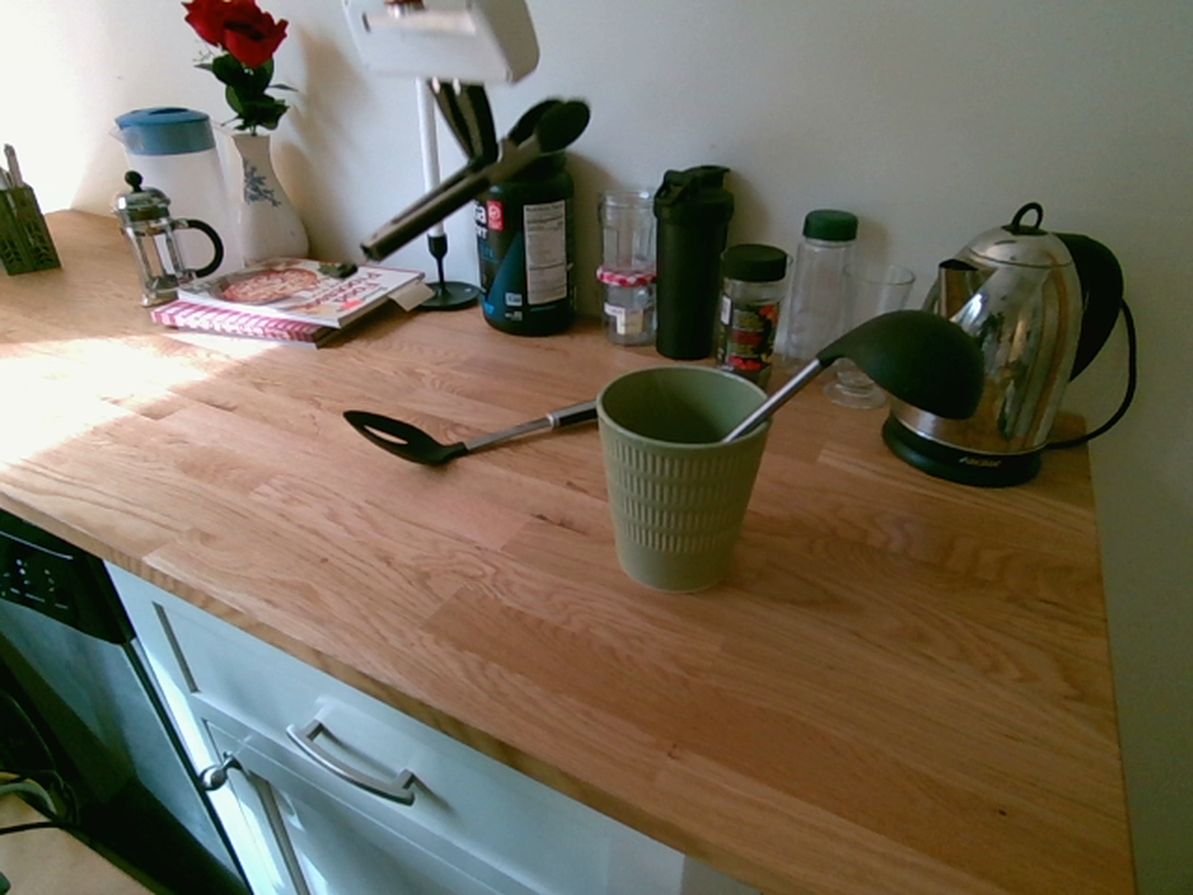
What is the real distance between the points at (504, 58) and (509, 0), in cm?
3.9
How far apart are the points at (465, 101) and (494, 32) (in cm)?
10.1
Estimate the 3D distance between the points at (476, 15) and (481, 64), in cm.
4.4
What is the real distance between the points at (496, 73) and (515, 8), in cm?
4.8
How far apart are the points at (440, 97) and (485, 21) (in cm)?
12.9
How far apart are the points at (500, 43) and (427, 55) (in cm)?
9.8
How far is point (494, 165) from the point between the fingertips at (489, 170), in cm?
1.0
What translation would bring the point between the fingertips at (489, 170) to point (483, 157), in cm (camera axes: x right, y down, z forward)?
-0.2, -0.3, -2.3
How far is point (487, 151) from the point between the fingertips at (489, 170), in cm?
2.4
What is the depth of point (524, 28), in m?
0.56
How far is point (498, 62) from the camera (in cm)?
56.7
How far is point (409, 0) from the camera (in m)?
0.57
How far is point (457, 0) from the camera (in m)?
0.54
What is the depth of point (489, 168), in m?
0.70
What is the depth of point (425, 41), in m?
0.61
